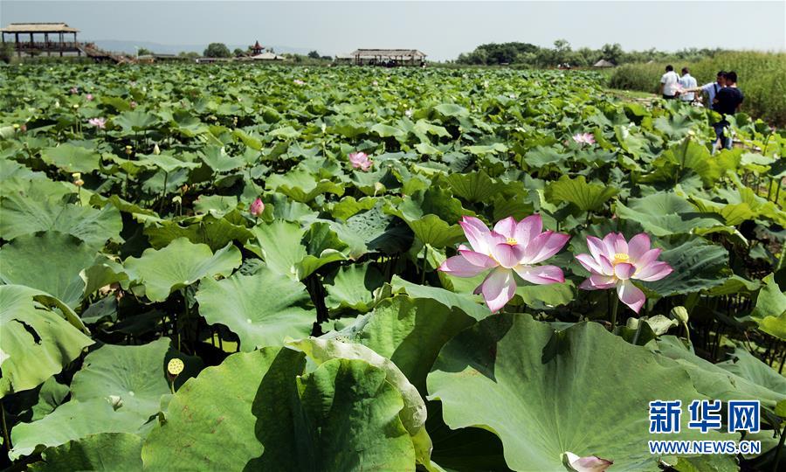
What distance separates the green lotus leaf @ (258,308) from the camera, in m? 1.498
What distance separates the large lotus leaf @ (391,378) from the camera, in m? 1.109
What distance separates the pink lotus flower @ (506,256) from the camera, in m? 1.222
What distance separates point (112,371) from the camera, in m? 1.423
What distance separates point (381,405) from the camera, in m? 1.088
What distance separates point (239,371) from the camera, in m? 1.131
